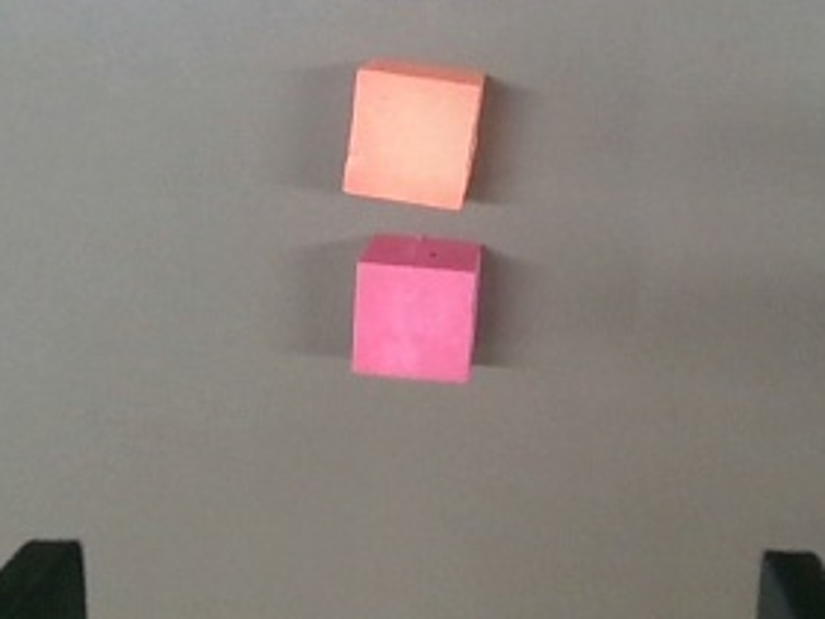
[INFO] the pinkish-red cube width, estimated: 6cm
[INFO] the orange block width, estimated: 6cm
